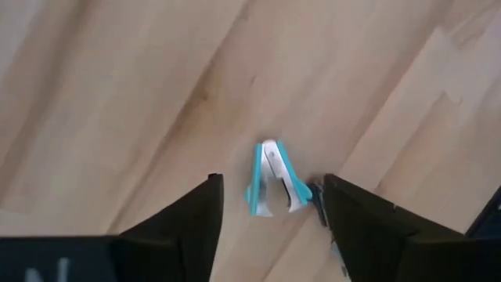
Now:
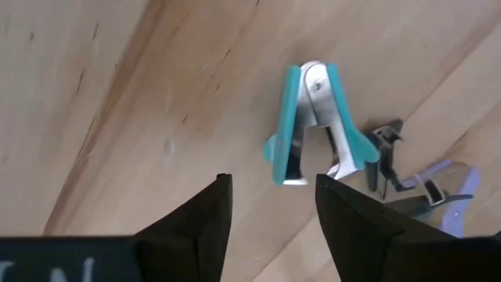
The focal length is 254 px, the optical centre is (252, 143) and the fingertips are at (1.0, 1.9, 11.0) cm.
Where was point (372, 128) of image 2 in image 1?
[312, 181]
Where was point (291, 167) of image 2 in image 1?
[260, 203]
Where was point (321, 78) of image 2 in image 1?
[274, 149]
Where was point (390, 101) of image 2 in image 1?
[321, 163]
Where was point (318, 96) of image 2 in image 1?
[273, 160]
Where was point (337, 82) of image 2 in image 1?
[284, 151]
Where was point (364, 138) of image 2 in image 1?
[304, 184]
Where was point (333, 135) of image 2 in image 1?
[286, 184]
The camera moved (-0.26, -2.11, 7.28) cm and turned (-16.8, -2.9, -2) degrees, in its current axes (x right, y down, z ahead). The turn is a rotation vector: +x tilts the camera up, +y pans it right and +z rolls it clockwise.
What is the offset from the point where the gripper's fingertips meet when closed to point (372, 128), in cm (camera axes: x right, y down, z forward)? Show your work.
Match in image 1: (312, 181)
Lens distortion: small
Without the rotation = (312, 181) rotated by (16.8, 2.9, 2) degrees = (326, 108)
Shift in x = 326 − 372 = -46 px
Pixels from centre = 326 − 252 = 74 px
Depth = (focal length × move right − pixels from centre × move ahead) ÷ shift = (254 × (-0.26) − 74 × 7.28) ÷ (-46) = (-66.04 − 538.72) ÷ (-46) = -604.76 ÷ (-46) = 13.1 cm
Right of the camera = (x − centre x) × depth ÷ focal length = (372 − 252) × 13.1 ÷ 254 = 6.2 cm
Down from the camera = (y − centre y) × depth ÷ focal length = (128 − 143) × 13.1 ÷ 254 = -0.8 cm
Offset = (right, down, depth) − fingertips = (6.2, -0.8, 13.1) − (1.0, 1.9, 11.0) = (5.2, -2.7, 2.1) cm
Between the fingers? no
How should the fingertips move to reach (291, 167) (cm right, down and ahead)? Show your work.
Match in image 1: (260, 203)
Lens distortion: small
Without the rotation = (260, 203) rotated by (16.8, 2.9, 2) degrees = (272, 128)
Shift in y = 128 − 167 = -39 px
Pixels from centre = 128 − 143 = -15 px
Depth = (focal length × move down − pixels from centre × move ahead) ÷ shift = (254 × (-2.11) − (-15) × 7.28) ÷ (-39) = (-535.94 − (-109.2)) ÷ (-39) = -426.74 ÷ (-39) = 10.9 cm
Right of the camera = (x − centre x) × depth ÷ focal length = (291 − 252) × 10.9 ÷ 254 = 1.7 cm
Down from the camera = (y − centre y) × depth ÷ focal length = (167 − 143) × 10.9 ÷ 254 = 1.0 cm
Offset = (right, down, depth) − fingertips = (1.7, 1.0, 10.9) − (1.0, 1.9, 11.0) = (0.7, -0.9, -0.1) cm
Between the fingers? yes
